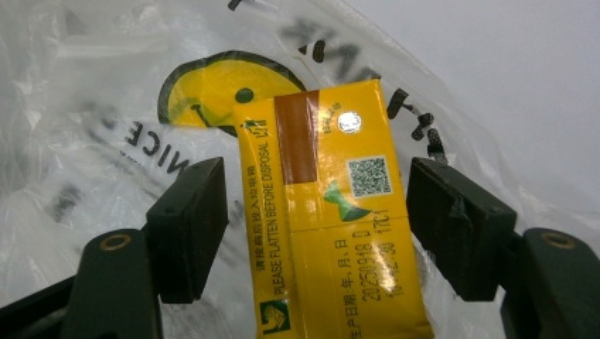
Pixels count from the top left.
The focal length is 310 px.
What's the distance from my viewpoint to the yellow drink carton at column 333, row 233? [mm] Roughly is fine.
71
Where along the depth axis is the spot at column 156, row 249, counting from the camera? [mm] Roughly is fine.
69
How far into the scene is the spot at column 340, row 157, counting from the camera? [mm] Roughly is fine.
75
So how far away from us is the spot at column 119, row 223 in this picture? [mm] Roughly is fine.
183
Could you estimate how far the spot at column 532, row 249 is from the camera? [mm] Roughly is fine.
61
